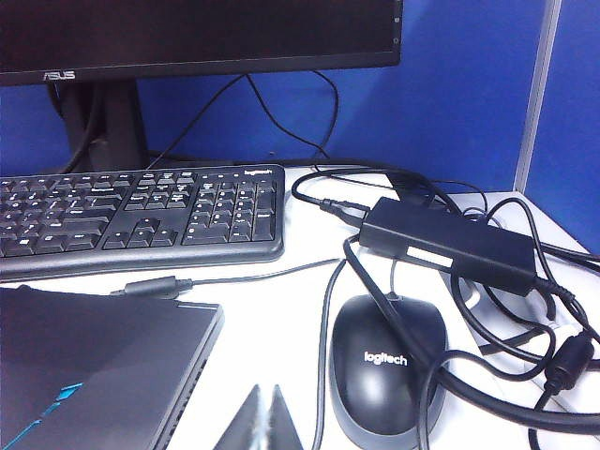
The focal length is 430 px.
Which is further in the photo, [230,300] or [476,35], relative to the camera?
[476,35]

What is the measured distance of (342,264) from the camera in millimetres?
331

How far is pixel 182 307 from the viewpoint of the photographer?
268 millimetres

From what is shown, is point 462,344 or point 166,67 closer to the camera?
point 462,344

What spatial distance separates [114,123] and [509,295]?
424mm

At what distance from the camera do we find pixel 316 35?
371mm

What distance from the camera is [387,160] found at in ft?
1.892

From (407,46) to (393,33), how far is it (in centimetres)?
15.3

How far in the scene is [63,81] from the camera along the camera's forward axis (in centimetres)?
39.1

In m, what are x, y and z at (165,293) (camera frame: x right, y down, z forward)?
(-0.095, 0.048, 0.289)

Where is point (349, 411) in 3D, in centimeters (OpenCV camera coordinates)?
(2.0, 8.4, 19.2)

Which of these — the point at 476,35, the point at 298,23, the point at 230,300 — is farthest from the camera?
the point at 476,35

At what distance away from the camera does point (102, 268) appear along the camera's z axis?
0.336 m

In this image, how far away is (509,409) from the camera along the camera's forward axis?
0.158m

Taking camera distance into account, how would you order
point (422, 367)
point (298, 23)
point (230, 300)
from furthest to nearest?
point (298, 23)
point (230, 300)
point (422, 367)

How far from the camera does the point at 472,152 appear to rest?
57.4 cm

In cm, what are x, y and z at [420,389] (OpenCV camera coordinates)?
(4.9, 7.1, 18.4)

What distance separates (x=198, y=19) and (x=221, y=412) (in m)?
0.312

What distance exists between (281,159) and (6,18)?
31.9 cm

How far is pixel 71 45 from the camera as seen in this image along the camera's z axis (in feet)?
1.229

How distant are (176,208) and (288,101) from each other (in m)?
0.229

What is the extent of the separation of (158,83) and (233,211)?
24.3 centimetres

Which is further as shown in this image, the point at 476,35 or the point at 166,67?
the point at 476,35
